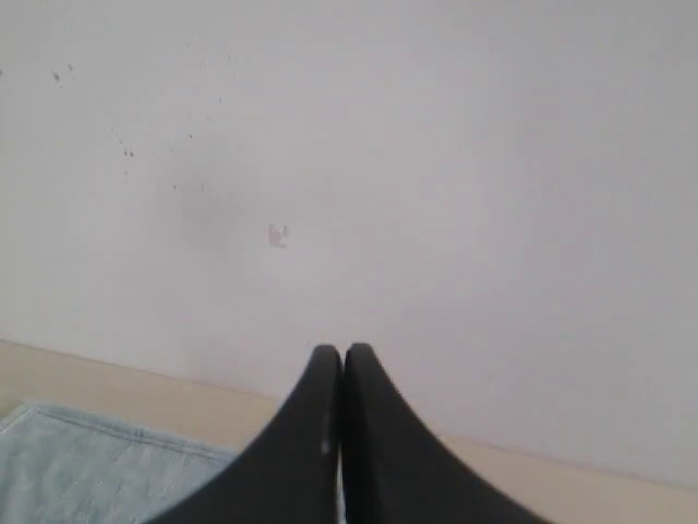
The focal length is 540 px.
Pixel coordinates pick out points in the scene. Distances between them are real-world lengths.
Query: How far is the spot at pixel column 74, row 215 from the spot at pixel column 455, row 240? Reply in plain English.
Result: The spot at pixel column 74, row 215 and the spot at pixel column 455, row 240 are 45.9 centimeters apart.
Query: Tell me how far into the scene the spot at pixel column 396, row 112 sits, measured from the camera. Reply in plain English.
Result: From where the picture was taken, the spot at pixel column 396, row 112 is about 52.0 centimeters away.
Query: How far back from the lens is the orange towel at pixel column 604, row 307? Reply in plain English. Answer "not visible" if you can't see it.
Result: not visible
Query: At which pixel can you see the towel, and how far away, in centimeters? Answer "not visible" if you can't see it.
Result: column 76, row 460, 60.3 centimeters
